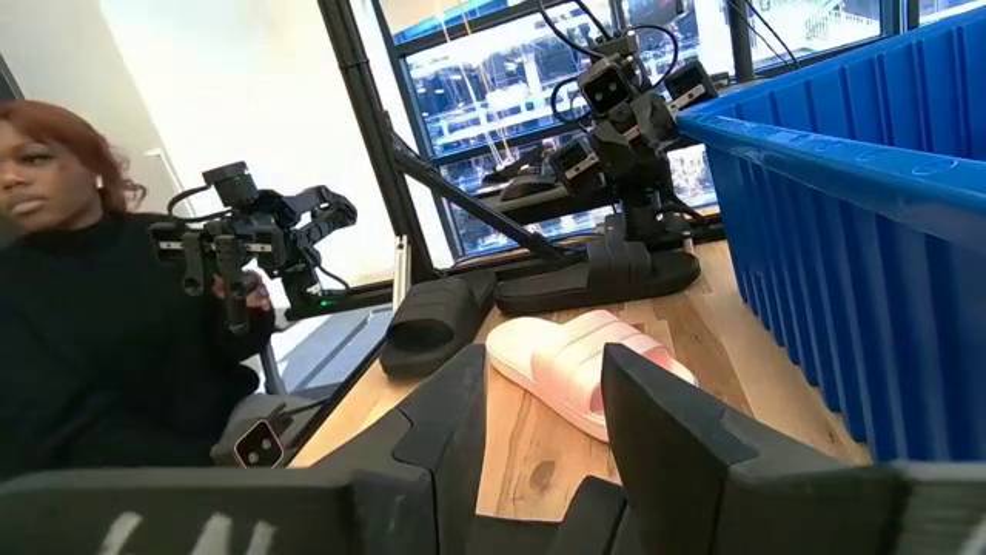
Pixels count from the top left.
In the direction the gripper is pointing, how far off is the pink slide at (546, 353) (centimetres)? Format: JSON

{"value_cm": 29.2}

